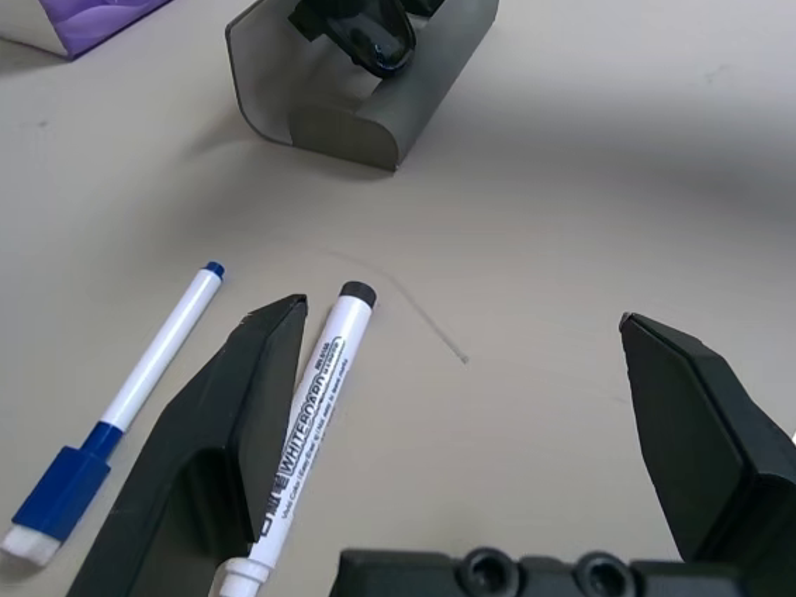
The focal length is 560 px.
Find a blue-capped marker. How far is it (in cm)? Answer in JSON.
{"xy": [135, 385], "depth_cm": 20.4}
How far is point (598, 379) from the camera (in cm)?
20.6
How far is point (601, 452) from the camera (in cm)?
19.0
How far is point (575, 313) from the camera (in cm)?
22.3
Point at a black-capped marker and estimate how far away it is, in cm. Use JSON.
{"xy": [304, 448], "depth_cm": 18.5}
